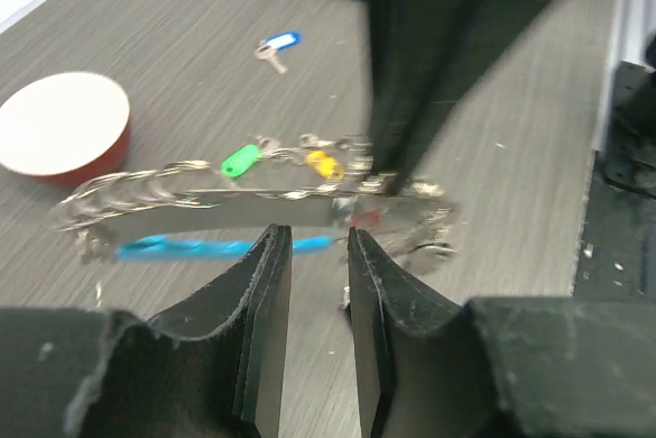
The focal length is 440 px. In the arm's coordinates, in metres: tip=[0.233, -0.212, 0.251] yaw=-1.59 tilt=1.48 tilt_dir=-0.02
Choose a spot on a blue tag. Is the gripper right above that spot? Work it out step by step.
Blue tag: pixel (284, 40)
Where the gripper would land: (316, 373)
Gap right in the picture ≈ -0.045 m
Gap up in the picture ≈ 0.385 m
Picture right, in the arm's axes = (cos(yaw), sin(yaw)) = (cos(-1.59), sin(-1.59)) = (-0.019, -1.000)
Picture up, in the arm's axes = (-sin(yaw), cos(yaw)) = (1.000, -0.019)
Move = gap right × picture right + gap up × picture up = -0.045 × (-0.019, -1.000) + 0.385 × (1.000, -0.019) = (0.386, 0.038) m
Target = tip + move = (0.233, -0.212) + (0.386, 0.038) = (0.619, -0.174) m
Distance to move = √(0.386² + 0.038²) = 0.388 m
Lined up (within 0.02 m)? 0.388 ≥ 0.02, so no
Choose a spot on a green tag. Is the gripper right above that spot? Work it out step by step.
Green tag: pixel (241, 161)
Where the gripper would land: (316, 373)
Gap right in the picture ≈ -0.078 m
Gap up in the picture ≈ 0.199 m
Picture right, in the arm's axes = (cos(yaw), sin(yaw)) = (cos(-1.59), sin(-1.59)) = (-0.019, -1.000)
Picture up, in the arm's axes = (-sin(yaw), cos(yaw)) = (1.000, -0.019)
Move = gap right × picture right + gap up × picture up = -0.078 × (-0.019, -1.000) + 0.199 × (1.000, -0.019) = (0.200, 0.074) m
Target = tip + move = (0.233, -0.212) + (0.200, 0.074) = (0.433, -0.138) m
Distance to move = √(0.200² + 0.074²) = 0.213 m
Lined up (within 0.02 m)? 0.213 ≥ 0.02, so no
